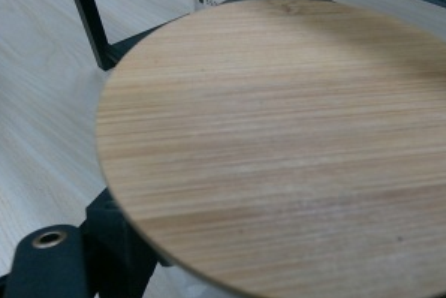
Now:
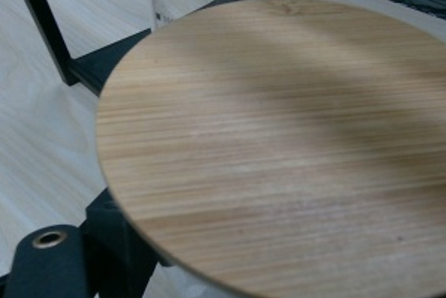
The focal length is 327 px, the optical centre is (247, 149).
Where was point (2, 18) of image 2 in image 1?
[36, 9]
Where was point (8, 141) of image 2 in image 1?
[52, 119]
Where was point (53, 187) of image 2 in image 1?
[97, 161]
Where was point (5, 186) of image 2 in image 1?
[53, 159]
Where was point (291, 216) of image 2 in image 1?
moved
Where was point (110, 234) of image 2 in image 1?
on the gripper
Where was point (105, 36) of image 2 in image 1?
[135, 26]
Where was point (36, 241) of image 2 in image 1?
on the gripper
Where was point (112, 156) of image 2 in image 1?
on the gripper
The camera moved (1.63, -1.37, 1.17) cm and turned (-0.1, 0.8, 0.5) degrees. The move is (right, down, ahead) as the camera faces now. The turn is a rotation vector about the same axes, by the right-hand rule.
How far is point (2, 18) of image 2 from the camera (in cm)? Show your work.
Match in image 1: (36, 9)
Lens distortion: small
Corrected for the turn = (36, 9) rotated by (0.1, -0.8, -0.5) degrees = (28, 9)
Parallax in x = 28 - 2 = 26 px
Pixels from centre = 28 - 247 = -219 px
Depth = (focal length · move right - pixels from centre · move ahead) / parallax = (327 · 1.63 - (-219) · 1.17) / 26 = (533.01 - (-256.23)) / 26 = 789.24 / 26 = 30.4 cm
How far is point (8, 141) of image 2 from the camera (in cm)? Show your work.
Match in image 1: (52, 119)
Lens distortion: small
Corrected for the turn = (52, 119) rotated by (0.1, -0.8, -0.5) degrees = (45, 120)
Parallax in x = 45 - 8 = 37 px
Pixels from centre = 45 - 247 = -202 px
Depth = (focal length · move right - pixels from centre · move ahead) / parallax = (327 · 1.63 - (-202) · 1.17) / 37 = (533.01 - (-236.34)) / 37 = 769.35 / 37 = 20.8 cm
